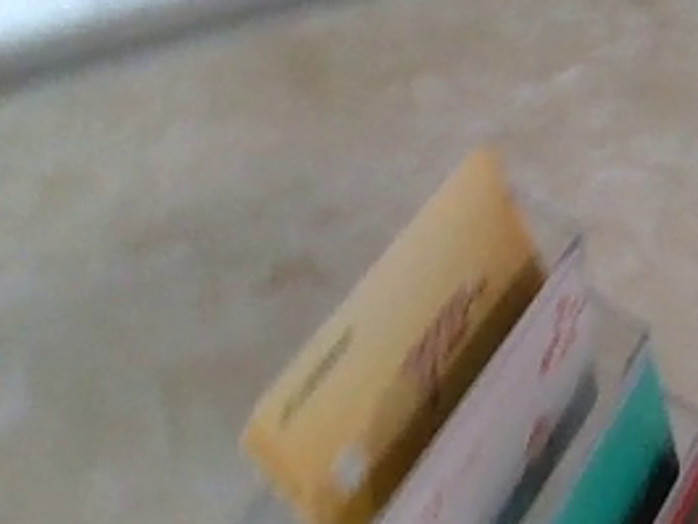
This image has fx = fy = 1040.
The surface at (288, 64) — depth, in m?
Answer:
0.415 m
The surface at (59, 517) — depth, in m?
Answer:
0.307 m
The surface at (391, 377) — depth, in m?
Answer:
0.220 m
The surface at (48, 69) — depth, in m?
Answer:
0.416 m
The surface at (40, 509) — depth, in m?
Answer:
0.308 m
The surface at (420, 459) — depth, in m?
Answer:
0.213 m
